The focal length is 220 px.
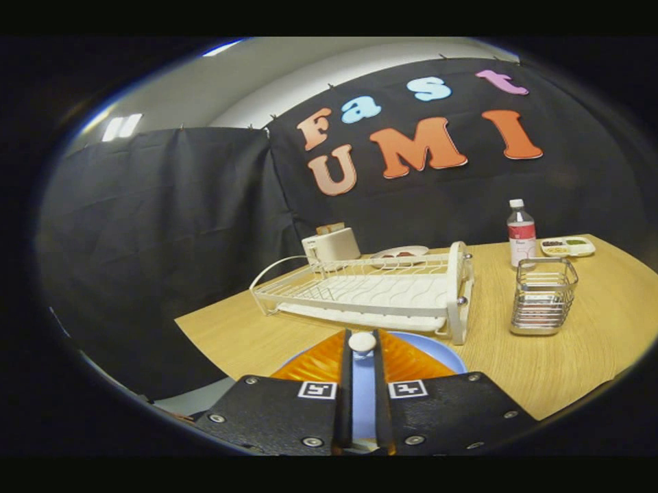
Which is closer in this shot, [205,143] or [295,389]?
[295,389]

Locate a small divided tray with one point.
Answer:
(568, 247)

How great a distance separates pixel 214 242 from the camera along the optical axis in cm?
98.4

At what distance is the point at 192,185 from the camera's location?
3.037 feet

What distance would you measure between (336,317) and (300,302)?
0.082 m

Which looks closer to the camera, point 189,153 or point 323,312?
point 323,312

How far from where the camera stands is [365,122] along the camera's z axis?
0.815m

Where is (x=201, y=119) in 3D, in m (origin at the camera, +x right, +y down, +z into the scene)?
(-1.286, -1.411, 1.557)

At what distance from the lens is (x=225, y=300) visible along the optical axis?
28.01 inches

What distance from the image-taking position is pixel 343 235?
31.31 inches

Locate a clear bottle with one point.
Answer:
(520, 233)

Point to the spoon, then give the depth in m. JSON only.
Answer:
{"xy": [362, 344], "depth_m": 0.115}

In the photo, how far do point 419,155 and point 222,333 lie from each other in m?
0.898

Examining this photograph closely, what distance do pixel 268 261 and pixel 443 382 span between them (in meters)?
1.151

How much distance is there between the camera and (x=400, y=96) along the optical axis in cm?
67.9

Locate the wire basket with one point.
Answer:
[544,294]

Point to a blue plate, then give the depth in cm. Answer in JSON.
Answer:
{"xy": [441, 352], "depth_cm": 19.8}

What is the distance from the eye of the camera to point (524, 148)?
459 millimetres

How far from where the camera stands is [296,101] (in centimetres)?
110.3

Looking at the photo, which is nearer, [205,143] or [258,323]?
[258,323]

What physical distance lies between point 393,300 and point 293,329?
211mm

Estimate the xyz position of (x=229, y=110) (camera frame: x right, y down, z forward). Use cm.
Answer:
(-101.3, -151.6, 163.4)

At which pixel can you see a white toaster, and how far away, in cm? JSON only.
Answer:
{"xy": [330, 244], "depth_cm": 73.6}
